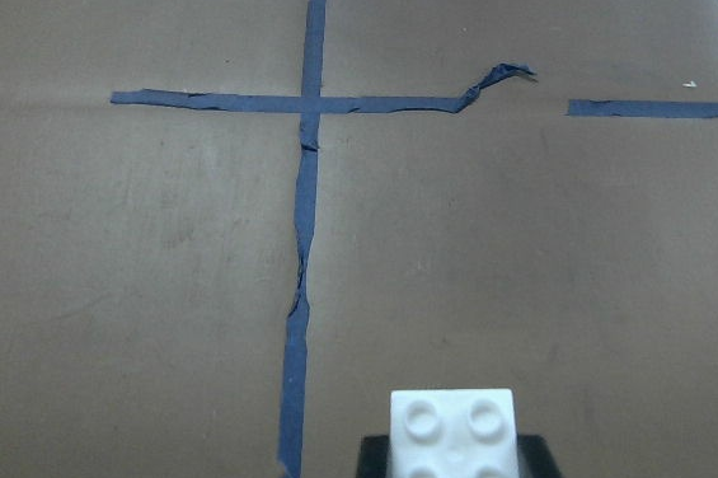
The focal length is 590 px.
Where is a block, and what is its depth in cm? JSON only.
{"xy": [453, 437], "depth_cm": 15.0}
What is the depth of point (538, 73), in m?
0.319
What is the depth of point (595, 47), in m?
0.326
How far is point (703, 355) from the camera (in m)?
0.267
